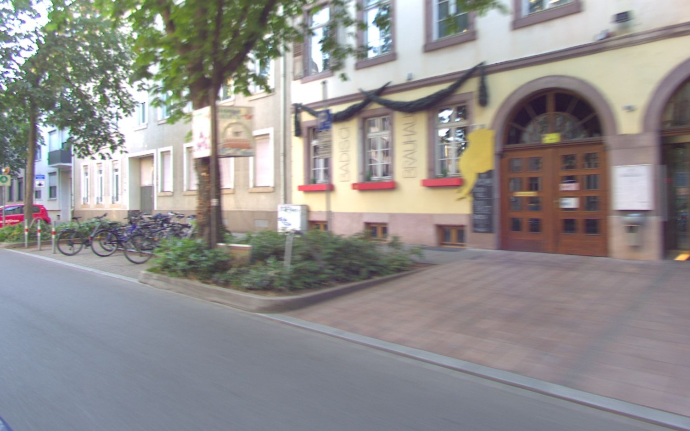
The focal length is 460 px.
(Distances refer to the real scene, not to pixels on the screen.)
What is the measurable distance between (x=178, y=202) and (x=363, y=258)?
15.5 metres

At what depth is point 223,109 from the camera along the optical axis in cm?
800

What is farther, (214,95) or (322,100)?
(322,100)

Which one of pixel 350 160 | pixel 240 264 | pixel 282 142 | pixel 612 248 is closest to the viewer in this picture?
pixel 240 264

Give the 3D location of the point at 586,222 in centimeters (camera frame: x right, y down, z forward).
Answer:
(520, 14, 977)

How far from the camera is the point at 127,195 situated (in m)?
25.1

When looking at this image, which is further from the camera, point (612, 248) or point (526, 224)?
point (526, 224)

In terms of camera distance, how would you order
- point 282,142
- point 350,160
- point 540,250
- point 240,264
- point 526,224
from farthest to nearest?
point 282,142, point 350,160, point 526,224, point 540,250, point 240,264

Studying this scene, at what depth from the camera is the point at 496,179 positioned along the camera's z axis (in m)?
10.8

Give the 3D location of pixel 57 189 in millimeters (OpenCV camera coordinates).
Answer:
(-20426, -1839, 32889)

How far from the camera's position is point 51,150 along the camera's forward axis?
113 ft

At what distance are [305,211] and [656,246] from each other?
32.0 feet

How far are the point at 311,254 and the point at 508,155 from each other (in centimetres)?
562

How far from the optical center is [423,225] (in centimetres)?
1217

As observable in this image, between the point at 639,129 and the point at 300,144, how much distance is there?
996 centimetres

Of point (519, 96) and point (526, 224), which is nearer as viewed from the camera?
point (519, 96)

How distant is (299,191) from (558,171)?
8096mm

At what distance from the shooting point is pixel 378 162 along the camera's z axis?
554 inches

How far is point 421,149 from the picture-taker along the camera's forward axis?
12.2 metres

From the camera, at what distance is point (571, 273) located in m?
7.78

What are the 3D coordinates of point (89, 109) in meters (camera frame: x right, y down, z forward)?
(-9.14, -3.69, 16.43)

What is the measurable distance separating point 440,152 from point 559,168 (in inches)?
121

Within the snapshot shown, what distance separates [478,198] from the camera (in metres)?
11.0
